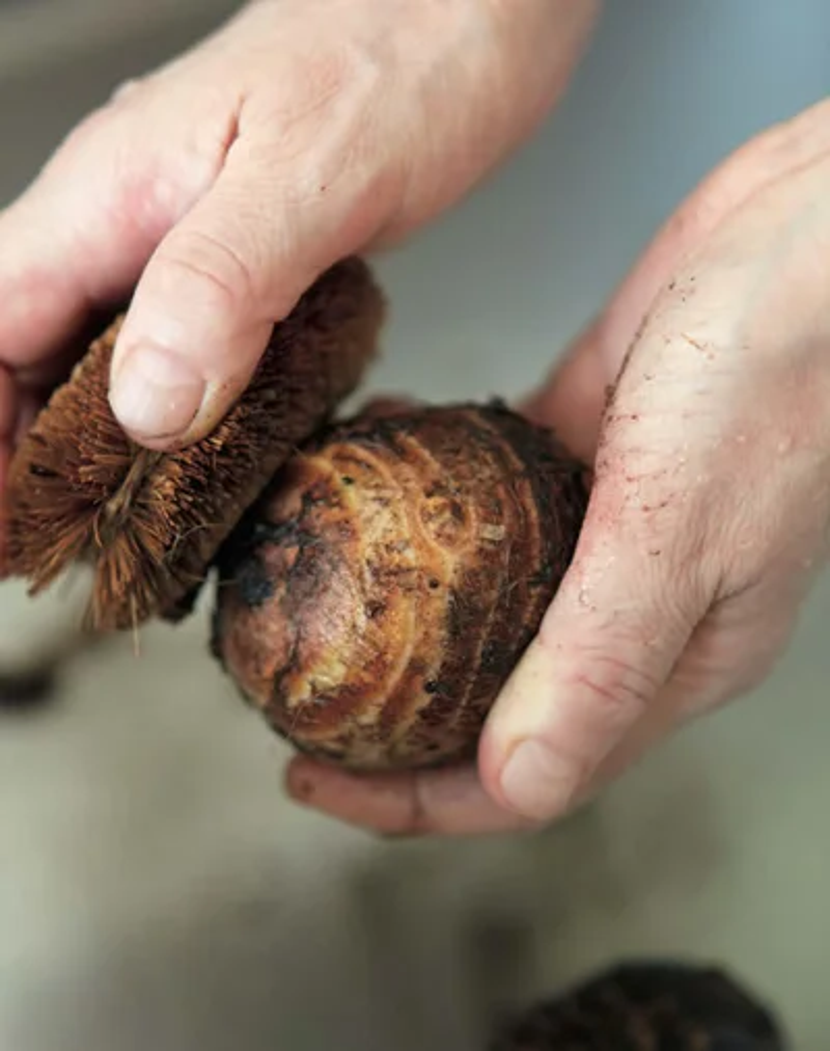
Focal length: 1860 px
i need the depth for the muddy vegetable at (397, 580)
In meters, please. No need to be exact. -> Roughly 0.34 meters.
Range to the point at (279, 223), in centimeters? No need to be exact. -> Roughly 35 centimeters.
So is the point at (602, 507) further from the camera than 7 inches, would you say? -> Yep.
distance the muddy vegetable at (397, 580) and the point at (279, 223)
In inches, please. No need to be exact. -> Roughly 3 inches.
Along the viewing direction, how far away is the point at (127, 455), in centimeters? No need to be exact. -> Roughly 35 centimeters.
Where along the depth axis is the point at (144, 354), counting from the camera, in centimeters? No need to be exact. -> Roughly 33 centimeters.
